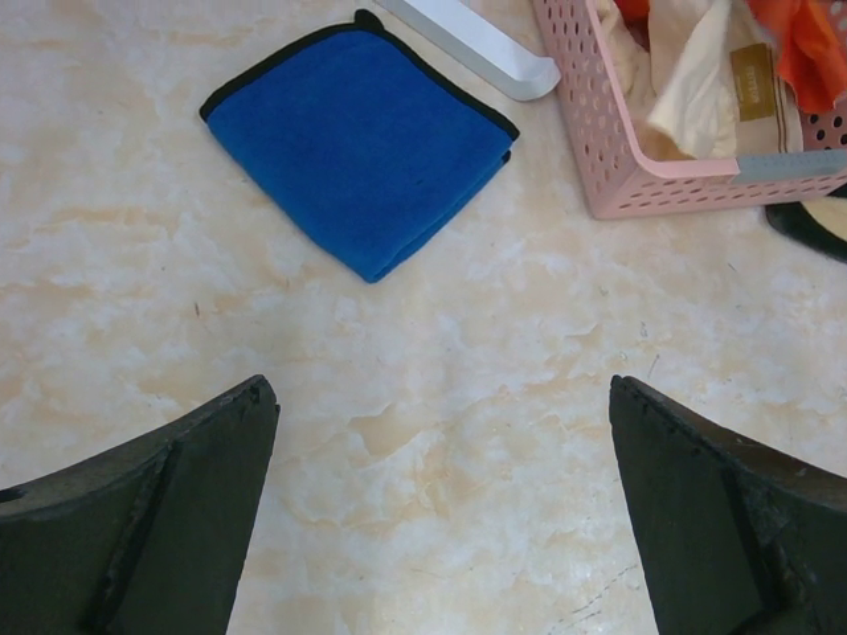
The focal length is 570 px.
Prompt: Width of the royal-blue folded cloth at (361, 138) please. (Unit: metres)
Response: About 0.163 metres.

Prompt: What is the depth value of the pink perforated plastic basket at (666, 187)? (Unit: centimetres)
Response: Roughly 35.2 centimetres from the viewpoint.

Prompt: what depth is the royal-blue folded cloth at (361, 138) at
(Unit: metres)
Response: Its depth is about 0.377 metres.

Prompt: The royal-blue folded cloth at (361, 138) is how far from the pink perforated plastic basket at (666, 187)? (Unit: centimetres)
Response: It comes to 19.7 centimetres.

